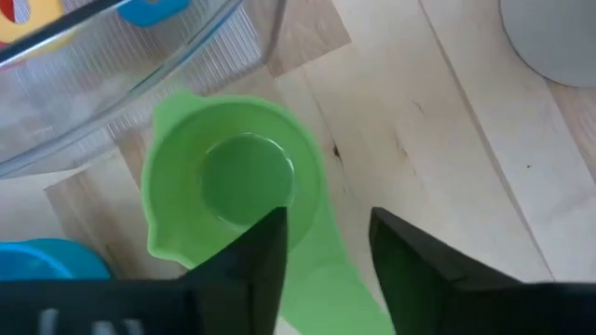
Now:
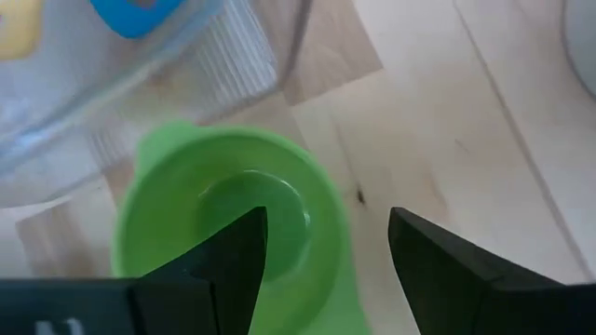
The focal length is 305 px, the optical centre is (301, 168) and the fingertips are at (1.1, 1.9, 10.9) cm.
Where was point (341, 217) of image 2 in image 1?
[321, 170]
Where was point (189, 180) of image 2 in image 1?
[194, 143]
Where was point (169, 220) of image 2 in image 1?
[179, 177]
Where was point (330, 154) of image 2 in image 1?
[309, 115]
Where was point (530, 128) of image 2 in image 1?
[474, 89]
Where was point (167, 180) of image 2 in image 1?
[176, 142]
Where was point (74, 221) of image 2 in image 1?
[94, 185]
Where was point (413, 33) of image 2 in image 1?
[377, 11]
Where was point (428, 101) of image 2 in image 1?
[390, 70]
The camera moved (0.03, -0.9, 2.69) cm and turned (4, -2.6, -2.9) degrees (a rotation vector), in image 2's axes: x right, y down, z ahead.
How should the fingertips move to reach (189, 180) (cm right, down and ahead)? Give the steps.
Same point in image 1: (194, 143)
Lens distortion: small
With the camera's turn undone = (194, 143) rotated by (-4, 2.6, 2.9) degrees = (211, 160)
Parallax in x = 211 - 189 = 22 px
Pixels from centre = 211 - 301 = -90 px
Depth = (focal length * move right - pixels from centre * move ahead) / parallax = (305 * 0.03 - (-90) * 2.69) / 22 = (9.15 - (-242.1)) / 22 = 251.25 / 22 = 11.4 cm
Right of the camera = (x - centre x) * depth / focal length = (189 - 301) * 11.4 / 305 = -4.2 cm
Down from the camera = (y - centre y) * depth / focal length = (180 - 168) * 11.4 / 305 = 0.4 cm
From the fingertips = (right, down, depth) - fingertips = (-4.2, 0.4, 11.4) - (1.1, 1.9, 10.9) = (-5.3, -1.5, 0.5) cm
Is that point where the fingertips would close? no
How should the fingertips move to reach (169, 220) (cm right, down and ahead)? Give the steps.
Same point in image 1: (179, 177)
Lens distortion: small
With the camera's turn undone = (179, 177) rotated by (-4, 2.6, 2.9) degrees = (194, 192)
Parallax in y = 192 - 220 = -28 px
Pixels from centre = 192 - 168 = 24 px
Depth = (focal length * move down - pixels from centre * move ahead) / parallax = (305 * (-0.9) - 24 * 2.69) / (-28) = (-274.5 - 64.56) / (-28) = -339.06 / (-28) = 12.1 cm
Right of the camera = (x - centre x) * depth / focal length = (169 - 301) * 12.1 / 305 = -5.2 cm
Down from the camera = (y - centre y) * depth / focal length = (220 - 168) * 12.1 / 305 = 2.1 cm
From the fingertips = (right, down, depth) - fingertips = (-5.2, 2.1, 12.1) - (1.1, 1.9, 10.9) = (-6.3, 0.2, 1.2) cm
Is that point where the fingertips would close? no
